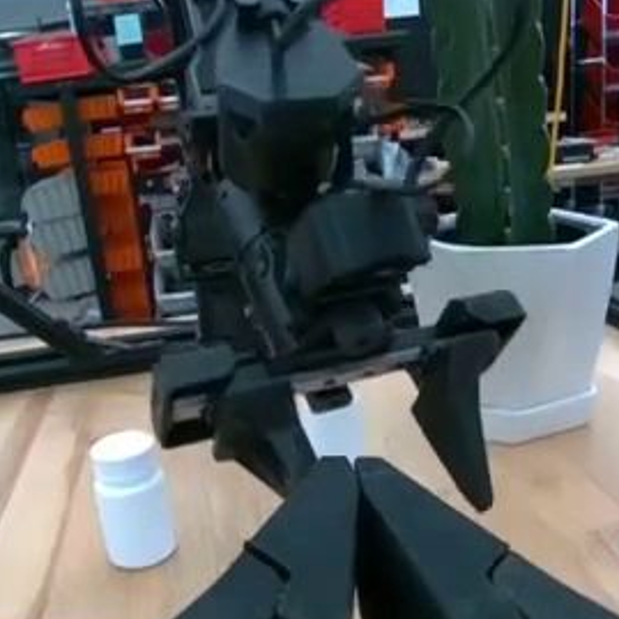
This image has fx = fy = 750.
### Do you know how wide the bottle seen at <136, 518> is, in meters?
about 0.040 m

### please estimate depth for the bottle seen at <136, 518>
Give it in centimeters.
about 41.7 cm

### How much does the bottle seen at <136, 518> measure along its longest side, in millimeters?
about 78 mm

